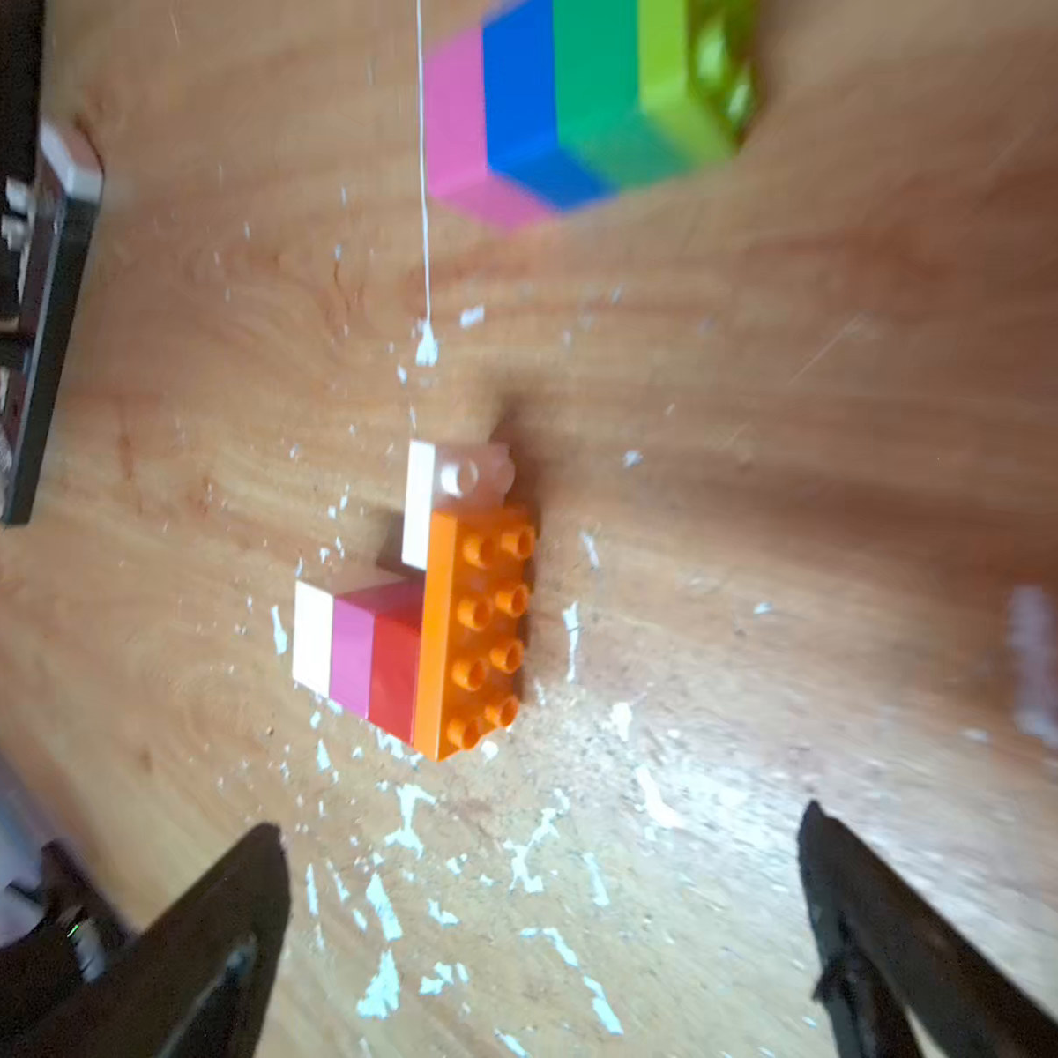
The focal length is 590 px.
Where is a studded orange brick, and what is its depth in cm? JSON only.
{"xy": [477, 541], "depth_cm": 15.2}
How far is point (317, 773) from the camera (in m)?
0.251
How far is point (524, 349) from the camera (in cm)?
17.5
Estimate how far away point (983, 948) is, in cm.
11.8
